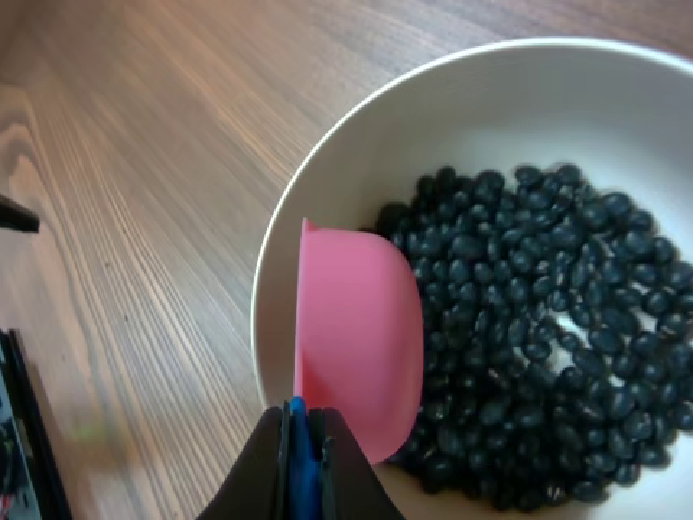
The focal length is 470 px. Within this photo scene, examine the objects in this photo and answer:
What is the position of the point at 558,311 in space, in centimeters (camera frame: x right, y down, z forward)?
(7.9, 1.9, 18.3)

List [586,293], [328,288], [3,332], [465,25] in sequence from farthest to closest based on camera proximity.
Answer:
[3,332] > [465,25] > [586,293] > [328,288]

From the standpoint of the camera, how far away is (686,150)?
0.144m

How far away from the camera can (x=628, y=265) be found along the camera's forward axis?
174 mm

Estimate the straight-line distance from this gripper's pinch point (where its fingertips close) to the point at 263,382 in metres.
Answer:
0.087

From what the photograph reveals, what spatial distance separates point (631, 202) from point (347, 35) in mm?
215

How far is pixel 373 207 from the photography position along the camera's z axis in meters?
0.214

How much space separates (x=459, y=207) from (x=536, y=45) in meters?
0.074

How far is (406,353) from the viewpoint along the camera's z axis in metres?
0.127

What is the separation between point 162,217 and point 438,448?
30.2 centimetres

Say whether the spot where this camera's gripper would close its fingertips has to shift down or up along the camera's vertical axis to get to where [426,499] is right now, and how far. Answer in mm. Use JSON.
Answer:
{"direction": "down", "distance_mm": 55}

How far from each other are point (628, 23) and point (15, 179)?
646mm

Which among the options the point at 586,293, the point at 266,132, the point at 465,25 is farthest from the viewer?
the point at 266,132

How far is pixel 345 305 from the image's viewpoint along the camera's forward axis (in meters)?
0.123

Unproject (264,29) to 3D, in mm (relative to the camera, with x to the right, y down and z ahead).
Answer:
(-63, -178, 356)

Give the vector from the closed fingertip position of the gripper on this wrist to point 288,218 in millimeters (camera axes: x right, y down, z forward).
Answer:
(-15, -51, 94)

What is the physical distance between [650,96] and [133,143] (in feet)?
1.359

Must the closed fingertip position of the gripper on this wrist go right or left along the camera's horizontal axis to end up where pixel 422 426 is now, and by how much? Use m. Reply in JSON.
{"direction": "right", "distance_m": 0.038}

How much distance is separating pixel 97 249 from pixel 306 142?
255 mm

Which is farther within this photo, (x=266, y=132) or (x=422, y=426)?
(x=266, y=132)

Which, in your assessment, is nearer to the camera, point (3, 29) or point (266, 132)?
point (266, 132)

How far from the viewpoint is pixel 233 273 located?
33.6 cm

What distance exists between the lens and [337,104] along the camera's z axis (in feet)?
1.015

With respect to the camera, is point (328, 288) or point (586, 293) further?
point (586, 293)

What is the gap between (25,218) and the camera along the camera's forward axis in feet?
0.458

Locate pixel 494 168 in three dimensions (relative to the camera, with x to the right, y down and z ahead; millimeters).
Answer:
(62, -39, 204)

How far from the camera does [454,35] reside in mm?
273
